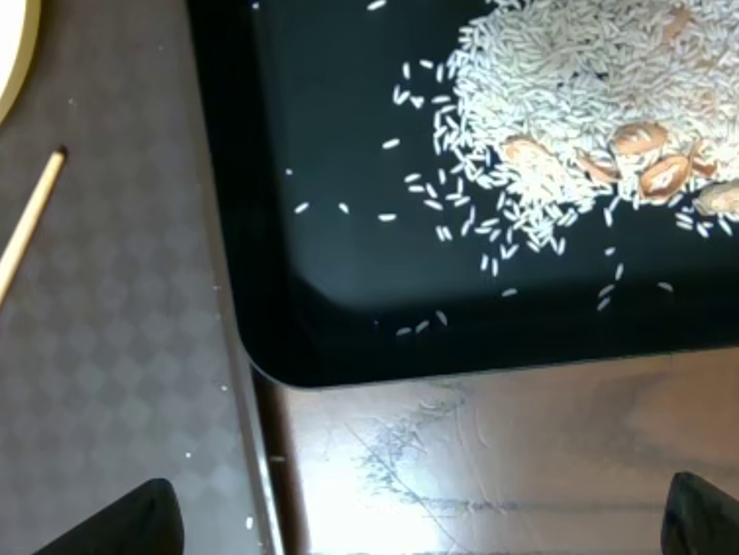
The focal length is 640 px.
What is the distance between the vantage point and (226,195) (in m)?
0.243

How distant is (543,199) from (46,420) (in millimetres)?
234

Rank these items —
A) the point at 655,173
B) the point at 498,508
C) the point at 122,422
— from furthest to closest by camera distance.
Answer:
the point at 122,422 → the point at 498,508 → the point at 655,173

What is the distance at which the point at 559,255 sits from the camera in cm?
24.2

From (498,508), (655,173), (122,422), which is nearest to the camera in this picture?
(655,173)

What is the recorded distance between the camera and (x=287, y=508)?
27.5cm

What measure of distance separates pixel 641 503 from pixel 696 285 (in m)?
0.091

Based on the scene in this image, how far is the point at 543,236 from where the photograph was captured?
0.243m

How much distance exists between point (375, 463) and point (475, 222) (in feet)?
0.358

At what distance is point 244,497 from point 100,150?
15.8 centimetres

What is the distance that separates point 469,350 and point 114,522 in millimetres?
180

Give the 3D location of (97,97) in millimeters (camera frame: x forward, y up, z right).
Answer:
(270, 74, -111)

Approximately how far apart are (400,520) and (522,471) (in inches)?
2.21

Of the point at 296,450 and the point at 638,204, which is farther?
the point at 296,450

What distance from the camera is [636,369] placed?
0.804 ft

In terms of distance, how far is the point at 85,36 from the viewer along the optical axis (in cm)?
26.8

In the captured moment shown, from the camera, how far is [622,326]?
0.782 ft

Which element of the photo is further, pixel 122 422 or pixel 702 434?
pixel 122 422

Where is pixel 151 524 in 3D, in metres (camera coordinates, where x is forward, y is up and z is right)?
(0.089, -0.035, -0.030)

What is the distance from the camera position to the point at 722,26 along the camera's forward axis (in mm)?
223

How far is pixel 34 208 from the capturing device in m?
0.279

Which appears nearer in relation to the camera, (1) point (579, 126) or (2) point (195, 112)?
(1) point (579, 126)

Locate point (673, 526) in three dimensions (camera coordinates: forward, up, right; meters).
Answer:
(0.087, -0.036, 0.044)
